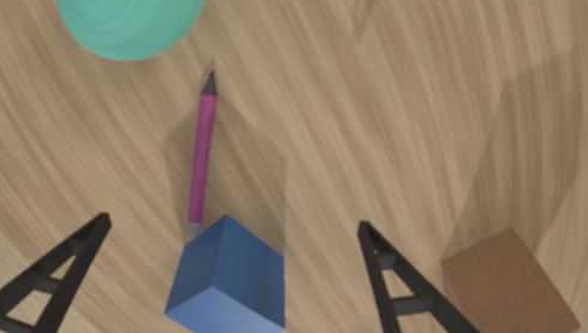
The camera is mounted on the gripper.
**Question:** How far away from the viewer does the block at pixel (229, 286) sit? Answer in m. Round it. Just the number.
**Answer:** 0.15

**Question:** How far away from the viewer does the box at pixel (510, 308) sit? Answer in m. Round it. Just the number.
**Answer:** 0.17

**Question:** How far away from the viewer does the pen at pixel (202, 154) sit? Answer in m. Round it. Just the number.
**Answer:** 0.16

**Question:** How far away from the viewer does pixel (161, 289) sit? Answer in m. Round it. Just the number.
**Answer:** 0.22

